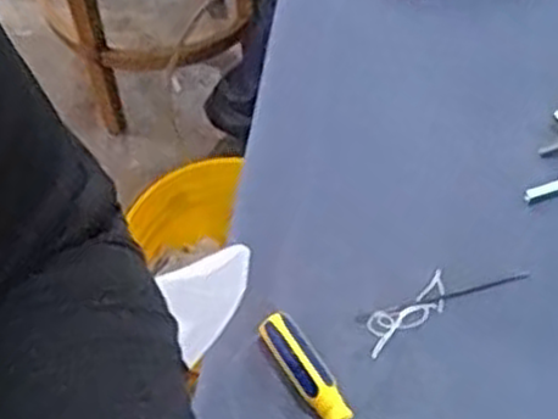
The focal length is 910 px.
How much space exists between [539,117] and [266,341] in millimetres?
376

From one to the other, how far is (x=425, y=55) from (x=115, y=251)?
2.291 ft

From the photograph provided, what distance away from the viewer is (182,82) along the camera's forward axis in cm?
200.8

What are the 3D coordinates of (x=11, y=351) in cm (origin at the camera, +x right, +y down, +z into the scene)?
(-9.4, 5.0, 32.6)

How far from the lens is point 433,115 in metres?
0.978

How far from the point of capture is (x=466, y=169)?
0.930m

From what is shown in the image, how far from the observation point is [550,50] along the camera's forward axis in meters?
0.983

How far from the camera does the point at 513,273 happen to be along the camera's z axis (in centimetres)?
83.7

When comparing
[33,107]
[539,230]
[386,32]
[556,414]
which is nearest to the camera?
[33,107]

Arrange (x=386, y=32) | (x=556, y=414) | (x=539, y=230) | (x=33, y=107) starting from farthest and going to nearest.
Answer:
(x=386, y=32) > (x=539, y=230) > (x=556, y=414) > (x=33, y=107)

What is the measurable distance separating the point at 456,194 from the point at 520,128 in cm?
9.8

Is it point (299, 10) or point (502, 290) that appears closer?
point (502, 290)

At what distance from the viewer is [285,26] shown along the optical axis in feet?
3.475

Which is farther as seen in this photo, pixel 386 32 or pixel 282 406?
pixel 386 32

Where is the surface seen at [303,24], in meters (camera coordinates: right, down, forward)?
(0.030, -0.208, 1.060)

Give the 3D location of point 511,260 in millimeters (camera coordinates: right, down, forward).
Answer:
(220, 48, 848)

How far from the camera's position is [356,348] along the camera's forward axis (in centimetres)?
79.6

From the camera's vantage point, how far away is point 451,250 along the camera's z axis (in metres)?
0.866

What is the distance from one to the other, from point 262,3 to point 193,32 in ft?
1.584

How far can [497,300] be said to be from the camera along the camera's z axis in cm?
82.5

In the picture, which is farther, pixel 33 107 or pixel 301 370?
pixel 301 370

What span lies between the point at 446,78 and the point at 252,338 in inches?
15.01

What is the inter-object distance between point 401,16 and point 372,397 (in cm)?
46.9
